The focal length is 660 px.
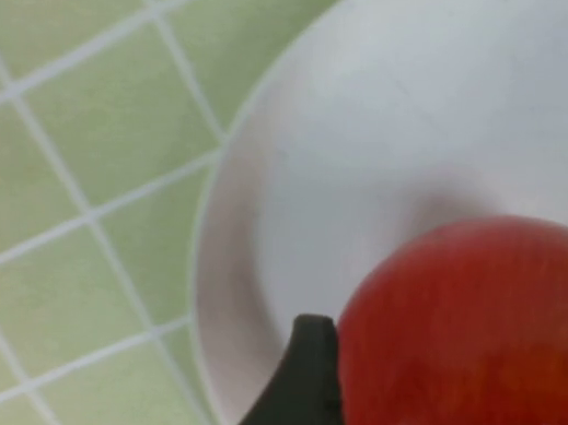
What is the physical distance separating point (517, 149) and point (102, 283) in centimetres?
12.8

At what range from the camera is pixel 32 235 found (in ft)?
0.672

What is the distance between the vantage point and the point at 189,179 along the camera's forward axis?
7.64 inches

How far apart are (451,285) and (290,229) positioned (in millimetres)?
62

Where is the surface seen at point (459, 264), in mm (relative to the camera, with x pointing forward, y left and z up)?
(140, -37, -11)

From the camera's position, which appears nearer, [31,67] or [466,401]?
[466,401]

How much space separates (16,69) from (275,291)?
99 millimetres

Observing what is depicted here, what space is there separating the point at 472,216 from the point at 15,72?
0.449ft

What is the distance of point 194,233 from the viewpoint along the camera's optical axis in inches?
7.19

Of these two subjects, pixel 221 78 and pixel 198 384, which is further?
pixel 198 384

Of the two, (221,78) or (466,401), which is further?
(221,78)

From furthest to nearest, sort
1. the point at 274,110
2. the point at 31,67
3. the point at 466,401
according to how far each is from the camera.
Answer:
the point at 31,67 > the point at 274,110 > the point at 466,401

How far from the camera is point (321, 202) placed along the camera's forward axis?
0.188m

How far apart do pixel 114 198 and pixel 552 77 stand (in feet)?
0.416

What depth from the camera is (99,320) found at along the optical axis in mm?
209

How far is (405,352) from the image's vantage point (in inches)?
5.31

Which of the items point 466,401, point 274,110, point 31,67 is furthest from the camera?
point 31,67

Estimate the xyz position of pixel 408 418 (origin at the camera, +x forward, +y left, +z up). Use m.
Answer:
(0.131, -0.025, -0.041)

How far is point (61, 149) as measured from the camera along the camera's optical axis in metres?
0.198

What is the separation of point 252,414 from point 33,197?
14.6cm

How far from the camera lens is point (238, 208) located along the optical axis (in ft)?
0.596

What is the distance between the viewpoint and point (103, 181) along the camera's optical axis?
19.8 centimetres

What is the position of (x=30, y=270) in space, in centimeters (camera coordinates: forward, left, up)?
(20.8, 7.9, -1.8)
